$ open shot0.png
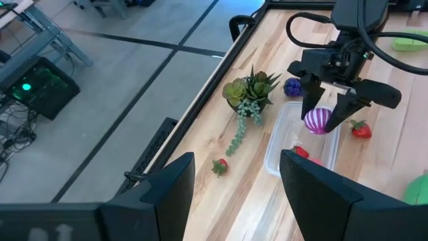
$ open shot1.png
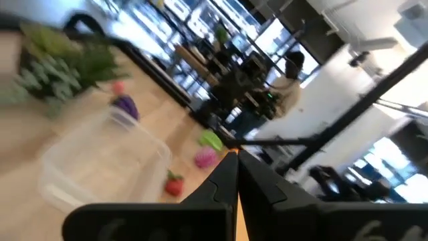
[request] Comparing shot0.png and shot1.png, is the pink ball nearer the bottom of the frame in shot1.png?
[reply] yes
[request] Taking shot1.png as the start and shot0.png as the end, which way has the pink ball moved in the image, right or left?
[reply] right
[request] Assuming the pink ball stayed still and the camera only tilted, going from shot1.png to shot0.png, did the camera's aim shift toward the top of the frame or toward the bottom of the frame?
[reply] toward the bottom of the frame
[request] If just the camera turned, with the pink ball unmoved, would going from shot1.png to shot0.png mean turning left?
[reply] yes
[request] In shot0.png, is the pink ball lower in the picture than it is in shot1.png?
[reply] no
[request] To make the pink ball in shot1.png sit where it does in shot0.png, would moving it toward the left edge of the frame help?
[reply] no
